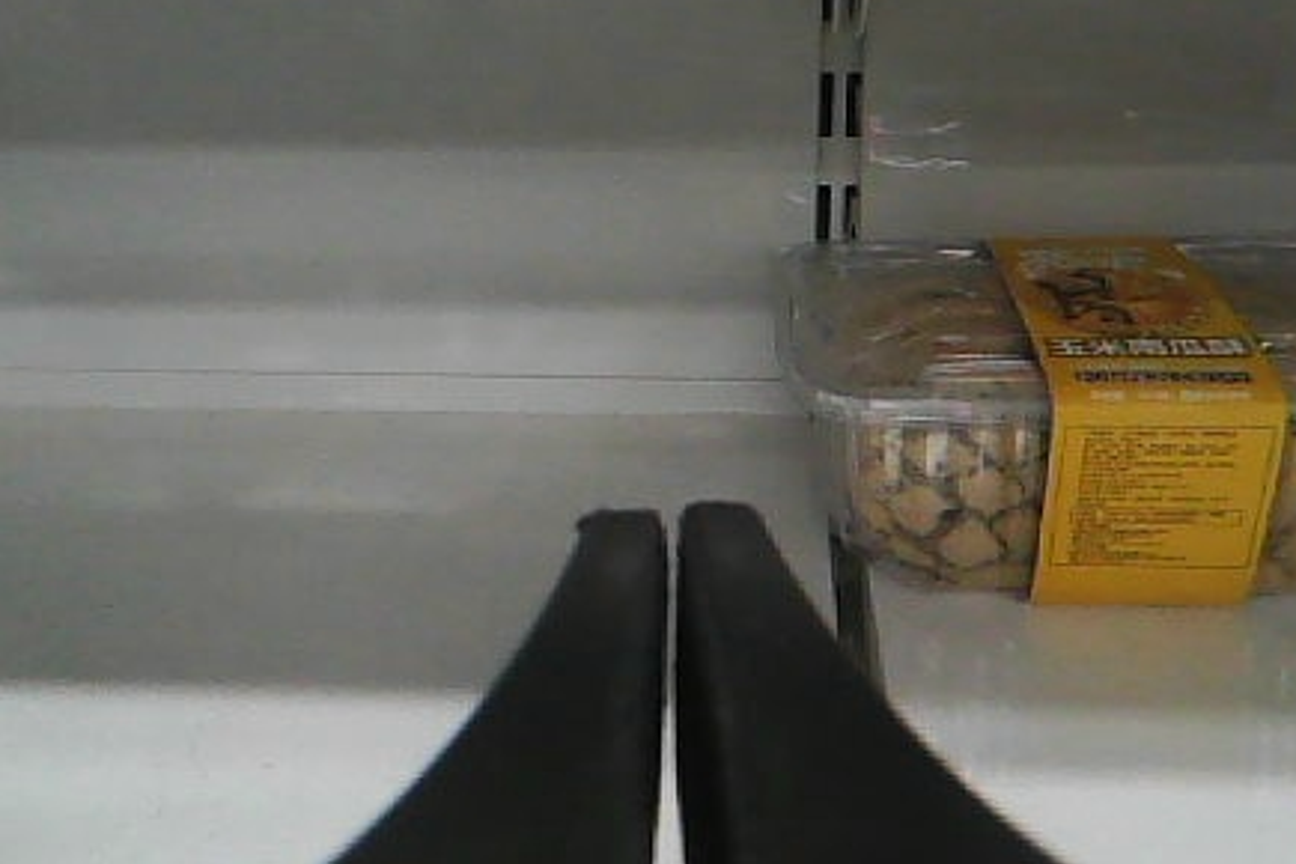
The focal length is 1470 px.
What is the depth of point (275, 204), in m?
0.649
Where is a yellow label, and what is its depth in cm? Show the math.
Location: (1109, 418)
Edges: (1051, 429), (1287, 400)
Apparent size = √((1287 - 1051)² + (429 - 400)²) = 238 px
Real size ≈ 7.3 cm
Distance = focal length × real size / apparent size = 1470 × 7.3 / 238 = 45.1 cm
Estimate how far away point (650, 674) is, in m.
0.090
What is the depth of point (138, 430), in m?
0.672
